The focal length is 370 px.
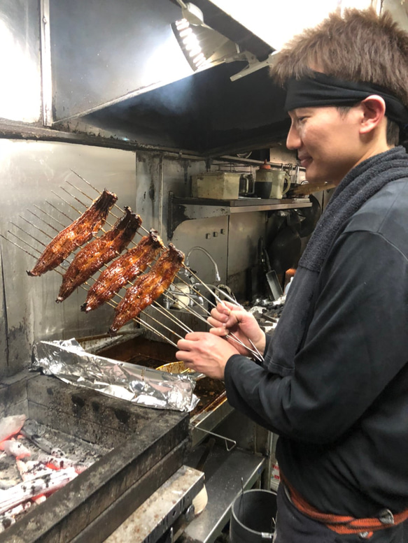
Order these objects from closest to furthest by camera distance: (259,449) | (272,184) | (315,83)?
(315,83) → (259,449) → (272,184)

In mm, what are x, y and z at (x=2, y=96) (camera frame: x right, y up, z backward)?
(-1174, 1023, -2166)

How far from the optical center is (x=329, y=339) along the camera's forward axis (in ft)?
3.51

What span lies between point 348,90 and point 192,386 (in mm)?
1594

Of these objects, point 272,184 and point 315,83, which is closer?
point 315,83

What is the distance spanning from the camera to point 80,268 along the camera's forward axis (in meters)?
2.13

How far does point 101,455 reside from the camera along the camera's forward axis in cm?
199

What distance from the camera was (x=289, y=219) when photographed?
249 inches

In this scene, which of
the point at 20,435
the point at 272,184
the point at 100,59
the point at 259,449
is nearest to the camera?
the point at 20,435

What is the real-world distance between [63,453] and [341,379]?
5.47ft

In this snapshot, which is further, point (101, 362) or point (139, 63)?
point (139, 63)

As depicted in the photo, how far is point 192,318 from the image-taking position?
9.52 ft

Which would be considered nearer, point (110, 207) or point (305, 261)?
point (305, 261)

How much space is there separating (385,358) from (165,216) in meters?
3.01

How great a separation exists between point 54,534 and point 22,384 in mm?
1162

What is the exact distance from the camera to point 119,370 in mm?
2184

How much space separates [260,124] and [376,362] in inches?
111

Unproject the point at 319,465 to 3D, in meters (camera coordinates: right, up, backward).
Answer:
(0.39, -0.66, -1.26)

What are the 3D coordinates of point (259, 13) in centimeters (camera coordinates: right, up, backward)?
(25, 115, -165)

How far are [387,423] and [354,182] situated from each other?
29.9 inches

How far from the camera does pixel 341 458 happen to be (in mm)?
1202

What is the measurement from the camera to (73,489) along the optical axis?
1.44 metres

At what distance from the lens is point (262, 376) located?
1335 mm
